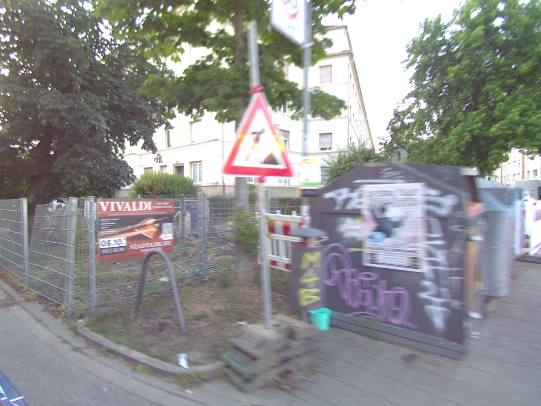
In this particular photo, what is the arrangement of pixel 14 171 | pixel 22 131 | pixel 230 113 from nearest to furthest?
pixel 230 113 < pixel 22 131 < pixel 14 171

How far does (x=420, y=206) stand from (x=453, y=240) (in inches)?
15.4

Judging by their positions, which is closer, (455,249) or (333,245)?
(455,249)

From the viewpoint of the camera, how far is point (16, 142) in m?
8.97

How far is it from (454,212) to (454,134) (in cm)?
1502

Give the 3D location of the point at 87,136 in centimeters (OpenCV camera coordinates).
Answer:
(-452, -160, 816)

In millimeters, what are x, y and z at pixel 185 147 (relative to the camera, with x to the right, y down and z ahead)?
(-6578, -4166, 25845)

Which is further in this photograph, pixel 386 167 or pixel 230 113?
pixel 386 167

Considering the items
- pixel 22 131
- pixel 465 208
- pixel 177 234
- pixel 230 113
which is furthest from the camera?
pixel 22 131

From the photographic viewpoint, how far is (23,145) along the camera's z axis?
970 cm

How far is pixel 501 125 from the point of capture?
14317 millimetres

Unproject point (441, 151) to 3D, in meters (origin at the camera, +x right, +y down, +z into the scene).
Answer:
(8.18, -2.40, 16.51)

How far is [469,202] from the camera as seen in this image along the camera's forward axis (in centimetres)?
295

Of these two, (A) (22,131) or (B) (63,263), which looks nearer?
(B) (63,263)

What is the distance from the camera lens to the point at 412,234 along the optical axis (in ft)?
10.8

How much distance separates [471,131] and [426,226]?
14.8 meters

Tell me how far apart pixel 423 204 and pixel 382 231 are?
46 cm

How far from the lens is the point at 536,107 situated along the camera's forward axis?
14.5 meters

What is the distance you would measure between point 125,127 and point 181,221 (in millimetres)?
5637

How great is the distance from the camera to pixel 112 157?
28.7 feet

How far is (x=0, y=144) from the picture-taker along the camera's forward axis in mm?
8636

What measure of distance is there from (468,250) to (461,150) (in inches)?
617

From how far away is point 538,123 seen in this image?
13820 millimetres
